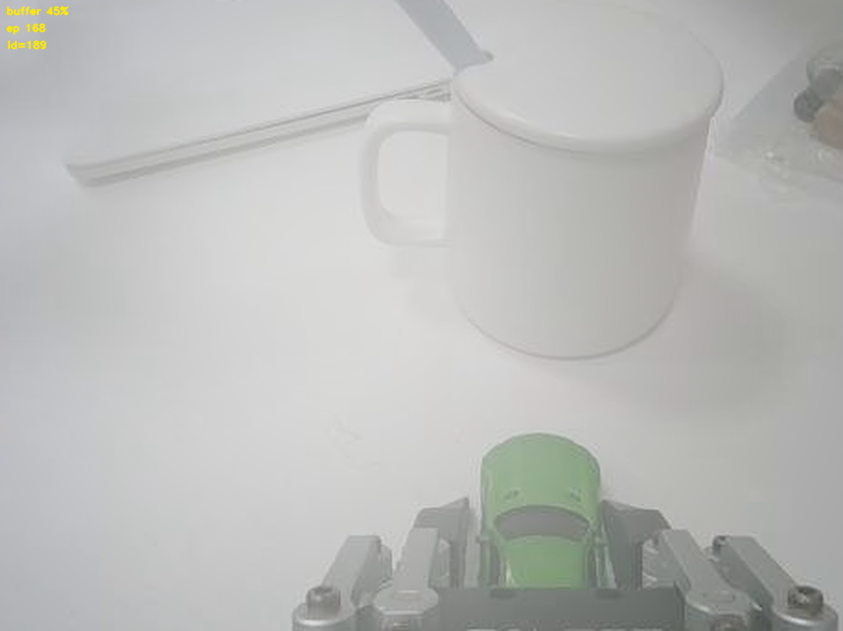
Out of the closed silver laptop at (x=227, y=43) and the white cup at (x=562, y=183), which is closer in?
the white cup

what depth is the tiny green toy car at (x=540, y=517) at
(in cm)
20.3 cm

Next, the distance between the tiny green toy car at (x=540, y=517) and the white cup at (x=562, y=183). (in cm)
9.7 cm

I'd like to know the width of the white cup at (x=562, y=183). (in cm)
11.2 cm

